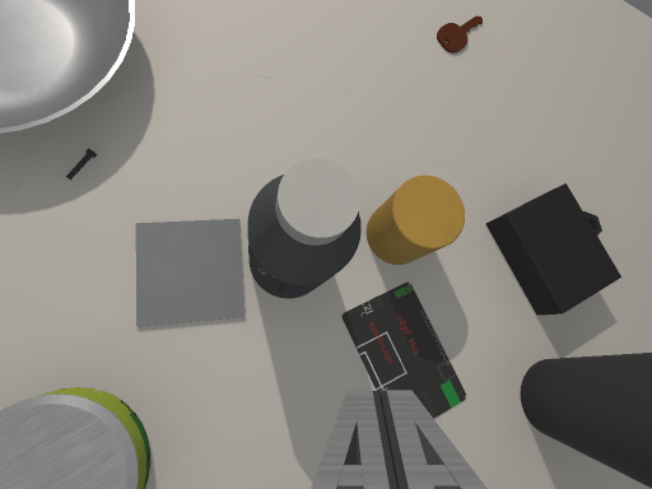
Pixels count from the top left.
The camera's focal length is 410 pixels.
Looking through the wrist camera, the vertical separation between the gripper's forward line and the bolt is 2.1 cm up.
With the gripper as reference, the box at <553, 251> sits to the right.
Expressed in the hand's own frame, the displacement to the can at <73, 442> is 13.2 cm left, 10.1 cm down and 9.8 cm forward.
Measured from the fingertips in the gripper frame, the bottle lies 1.5 cm left, 1.6 cm up and 7.9 cm forward.
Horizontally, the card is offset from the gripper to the right.
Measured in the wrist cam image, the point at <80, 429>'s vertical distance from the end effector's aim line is 9.6 cm down.
